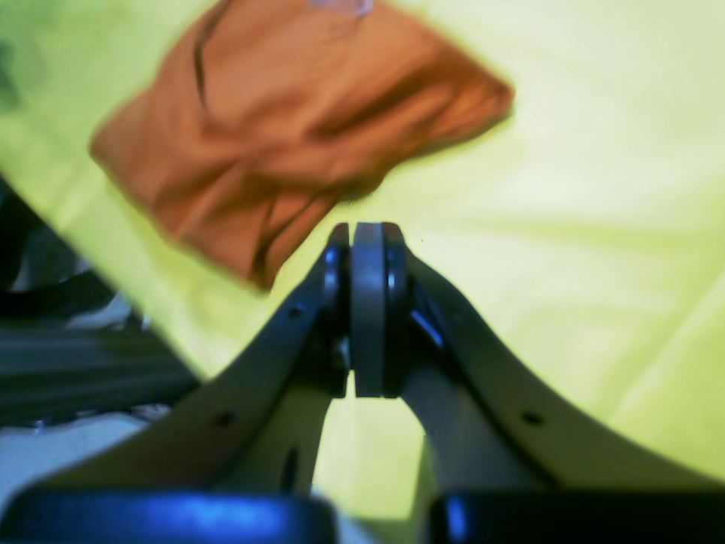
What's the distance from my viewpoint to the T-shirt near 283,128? I'd say 27.1 cm.
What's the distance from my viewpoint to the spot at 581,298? I'd say 24.6 cm.
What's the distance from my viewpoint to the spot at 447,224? I'd say 26.9 cm.
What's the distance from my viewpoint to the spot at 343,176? I'd say 26.9 cm.
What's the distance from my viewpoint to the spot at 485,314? I'd say 25.5 cm.
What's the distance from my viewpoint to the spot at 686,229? I'd say 24.0 cm.
